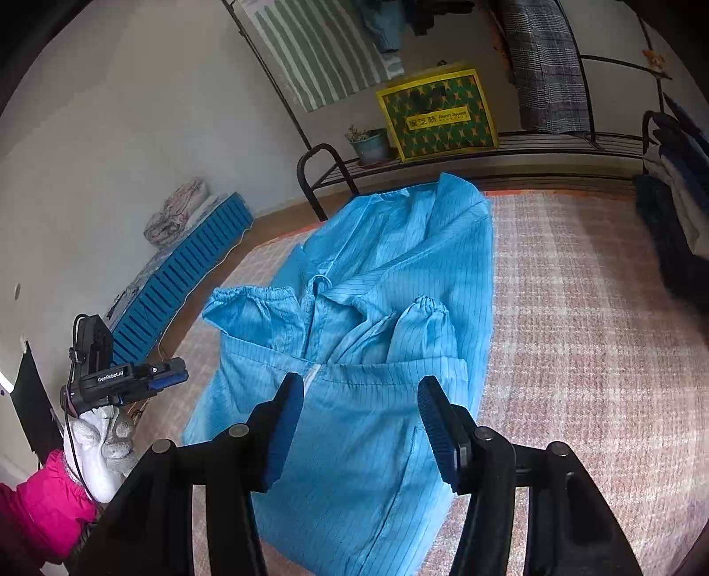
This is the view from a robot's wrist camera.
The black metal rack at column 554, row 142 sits 60 cm from the camera.
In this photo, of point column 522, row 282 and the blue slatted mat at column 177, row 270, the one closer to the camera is point column 522, row 282.
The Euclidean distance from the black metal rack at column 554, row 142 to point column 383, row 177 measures 86 cm.
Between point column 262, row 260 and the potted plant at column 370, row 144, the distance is 61 cm.
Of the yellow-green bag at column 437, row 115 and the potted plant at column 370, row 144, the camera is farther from the potted plant.
